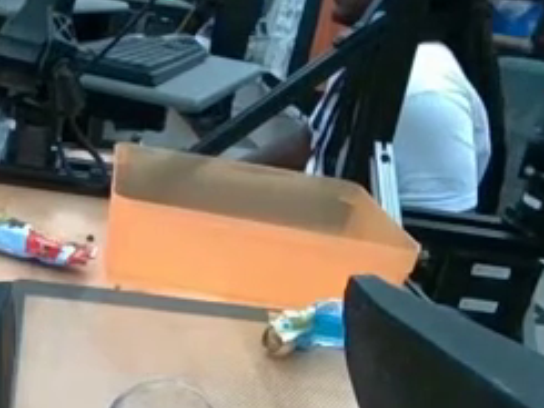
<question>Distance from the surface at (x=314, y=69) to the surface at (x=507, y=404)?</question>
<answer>Around 28.5 inches</answer>
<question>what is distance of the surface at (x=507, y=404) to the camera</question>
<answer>Around 3.0 inches</answer>
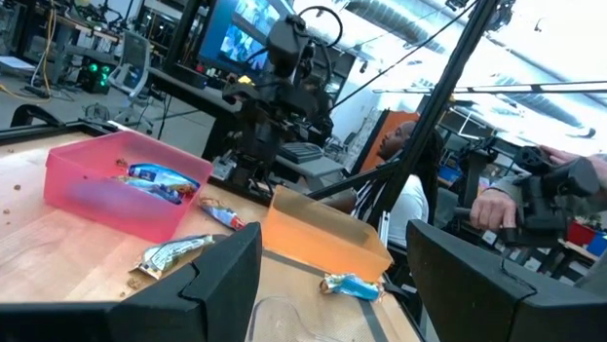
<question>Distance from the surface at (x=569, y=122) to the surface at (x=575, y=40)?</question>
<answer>Around 49.6 inches</answer>
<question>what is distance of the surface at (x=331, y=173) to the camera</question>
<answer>Around 50.7 inches</answer>
